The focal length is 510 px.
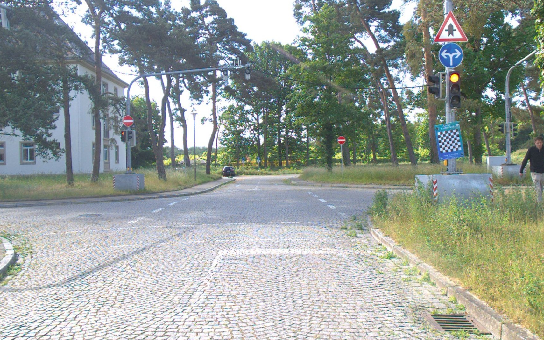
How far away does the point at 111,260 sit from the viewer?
8.97 m

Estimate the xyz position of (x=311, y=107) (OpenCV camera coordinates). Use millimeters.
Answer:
(3248, -4879, 42225)

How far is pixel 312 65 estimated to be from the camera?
39.3 meters

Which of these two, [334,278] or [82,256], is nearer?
[334,278]

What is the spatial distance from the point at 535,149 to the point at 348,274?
7107 mm

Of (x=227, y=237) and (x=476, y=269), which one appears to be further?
(x=227, y=237)

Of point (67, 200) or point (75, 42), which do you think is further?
point (75, 42)

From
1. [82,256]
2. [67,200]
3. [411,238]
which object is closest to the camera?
[411,238]

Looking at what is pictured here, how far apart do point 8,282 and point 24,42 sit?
810 inches

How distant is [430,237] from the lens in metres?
8.35

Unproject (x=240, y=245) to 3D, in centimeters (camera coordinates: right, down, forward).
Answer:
(-61, 138, 988)

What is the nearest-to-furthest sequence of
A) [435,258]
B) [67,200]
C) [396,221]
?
[435,258] → [396,221] → [67,200]

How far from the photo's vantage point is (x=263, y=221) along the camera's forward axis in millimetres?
13824

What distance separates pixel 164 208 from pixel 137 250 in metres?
9.31

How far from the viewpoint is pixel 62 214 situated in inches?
709

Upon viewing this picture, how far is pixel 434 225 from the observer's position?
8.83 m

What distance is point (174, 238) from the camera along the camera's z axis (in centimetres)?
1103

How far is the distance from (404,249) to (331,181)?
3030cm

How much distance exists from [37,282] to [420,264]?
562cm

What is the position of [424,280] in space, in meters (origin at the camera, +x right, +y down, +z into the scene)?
(2.07, 1.43, 6.97)

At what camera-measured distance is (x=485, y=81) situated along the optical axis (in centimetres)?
4031

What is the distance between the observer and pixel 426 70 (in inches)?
1330

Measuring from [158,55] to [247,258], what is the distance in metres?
25.9
